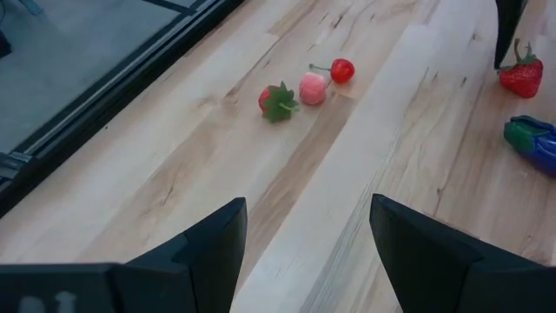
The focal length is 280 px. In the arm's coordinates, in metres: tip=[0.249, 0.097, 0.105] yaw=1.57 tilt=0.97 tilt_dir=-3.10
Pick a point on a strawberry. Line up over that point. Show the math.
Strawberry: at (519, 76)
Spot straight below the gripper: (306, 278)
Error right in the picture ≈ 0.207 m
Error up in the picture ≈ 0.165 m
Picture right, in the arm's axes = (cos(yaw), sin(yaw)) = (cos(1.57), sin(1.57)) = (0.001, 1.000)
Picture up, in the arm's axes = (-sin(yaw), cos(yaw)) = (-1.000, 0.001)
Move = error right × picture right + error up × picture up = 0.207 × (0.001, 1.000) + 0.165 × (-1.000, 0.001) = (-0.165, 0.207) m
New position = tip + move = (0.249, 0.097) + (-0.165, 0.207) = (0.084, 0.304) m
Length of the move = √((-0.165)² + 0.207²) = 0.265 m
Lined up before the move (within 0.02 m)? 0.265 ≥ 0.02, so no
